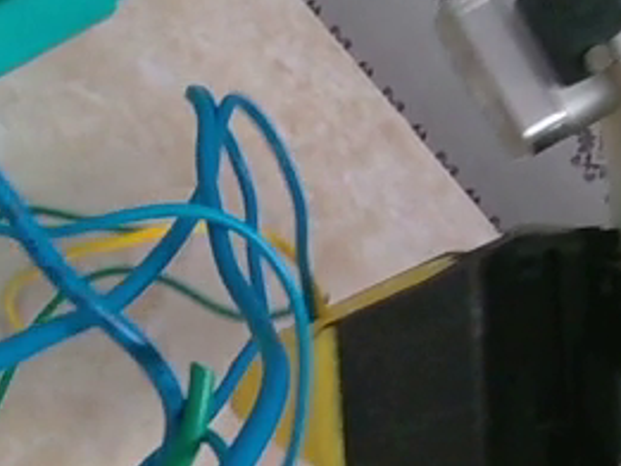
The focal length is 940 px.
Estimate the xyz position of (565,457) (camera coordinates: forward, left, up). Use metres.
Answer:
(0.201, -0.053, -0.047)

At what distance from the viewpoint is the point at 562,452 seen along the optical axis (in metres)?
0.203

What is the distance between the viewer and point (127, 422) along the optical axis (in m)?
0.325

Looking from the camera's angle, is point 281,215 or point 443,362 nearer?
point 443,362

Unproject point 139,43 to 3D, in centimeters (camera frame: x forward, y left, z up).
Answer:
(46.6, 8.5, 9.3)

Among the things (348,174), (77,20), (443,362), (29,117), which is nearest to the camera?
(443,362)

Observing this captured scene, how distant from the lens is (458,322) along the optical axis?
204 millimetres

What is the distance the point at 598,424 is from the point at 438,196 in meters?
0.399

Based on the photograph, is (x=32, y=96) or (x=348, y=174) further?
(x=348, y=174)

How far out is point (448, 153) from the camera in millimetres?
691

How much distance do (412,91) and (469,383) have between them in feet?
1.650

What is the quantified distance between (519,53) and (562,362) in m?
0.066

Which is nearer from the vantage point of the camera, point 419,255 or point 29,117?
point 29,117

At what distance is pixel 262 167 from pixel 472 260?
27.8 centimetres

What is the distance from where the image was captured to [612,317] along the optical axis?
0.196 m

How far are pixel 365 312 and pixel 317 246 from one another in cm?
26.0

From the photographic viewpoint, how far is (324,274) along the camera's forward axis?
1.506ft

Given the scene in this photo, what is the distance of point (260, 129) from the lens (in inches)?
19.16

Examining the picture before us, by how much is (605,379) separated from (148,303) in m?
0.215

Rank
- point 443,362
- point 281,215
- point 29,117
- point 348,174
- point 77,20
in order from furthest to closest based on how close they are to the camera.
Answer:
1. point 348,174
2. point 281,215
3. point 29,117
4. point 77,20
5. point 443,362

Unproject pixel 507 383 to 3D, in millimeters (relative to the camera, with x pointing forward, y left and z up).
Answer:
(206, -42, -33)

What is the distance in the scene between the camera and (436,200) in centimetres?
57.9

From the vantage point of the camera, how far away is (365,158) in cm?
55.0
